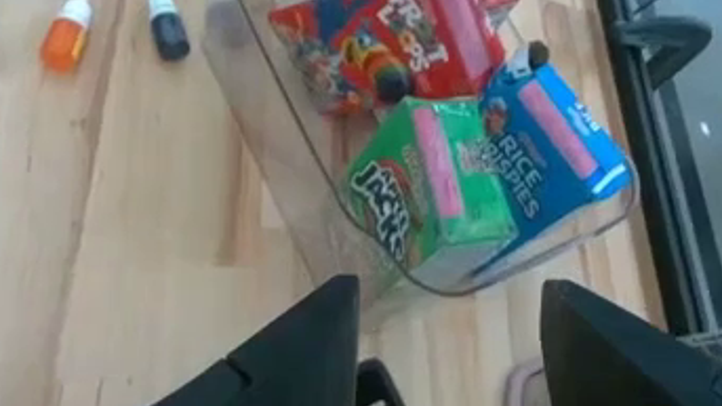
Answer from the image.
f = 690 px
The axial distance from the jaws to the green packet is 0.184 m.
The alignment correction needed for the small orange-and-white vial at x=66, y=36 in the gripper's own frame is 0.197 m to the left and 0.000 m up.
